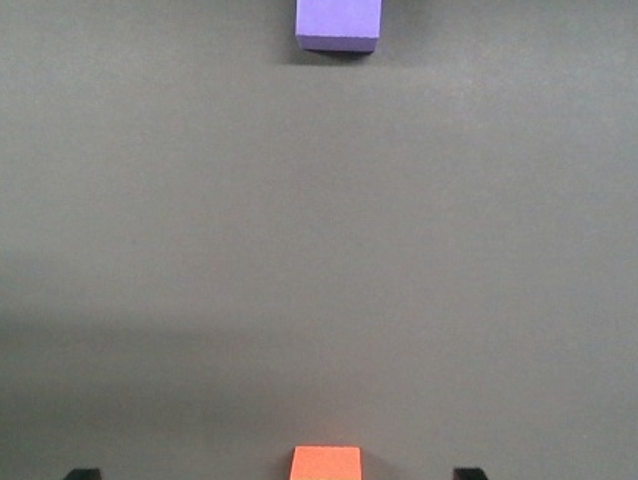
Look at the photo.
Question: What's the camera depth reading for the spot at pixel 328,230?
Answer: About 20.7 in.

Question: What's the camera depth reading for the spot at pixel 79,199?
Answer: About 20.8 in.

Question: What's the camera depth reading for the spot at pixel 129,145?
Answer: About 20.5 in.

